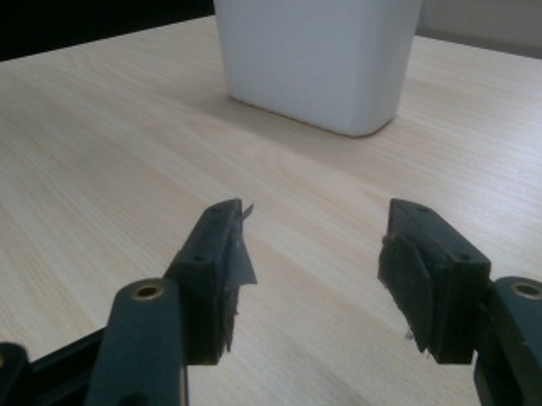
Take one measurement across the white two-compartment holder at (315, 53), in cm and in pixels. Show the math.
Real size ≈ 14.1 cm
Opposite edges: (224, 67), (405, 67)
Size in the image = 405 - 224 = 181 px
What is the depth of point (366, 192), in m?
0.220
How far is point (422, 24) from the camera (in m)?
1.631
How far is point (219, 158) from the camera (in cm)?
24.9
